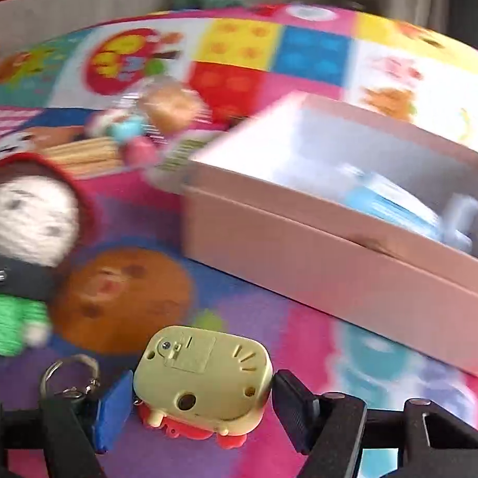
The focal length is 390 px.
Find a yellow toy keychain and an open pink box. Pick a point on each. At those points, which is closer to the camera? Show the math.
Yellow toy keychain: at (204, 376), depth ≈ 13.1 cm
Open pink box: at (353, 277), depth ≈ 19.2 cm
Comparison: 13.1 < 19.2
Answer: yellow toy keychain
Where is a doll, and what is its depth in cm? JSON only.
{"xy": [24, 215], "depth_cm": 17.5}
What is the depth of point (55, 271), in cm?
19.6
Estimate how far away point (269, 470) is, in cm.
15.1
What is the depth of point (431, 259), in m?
0.16
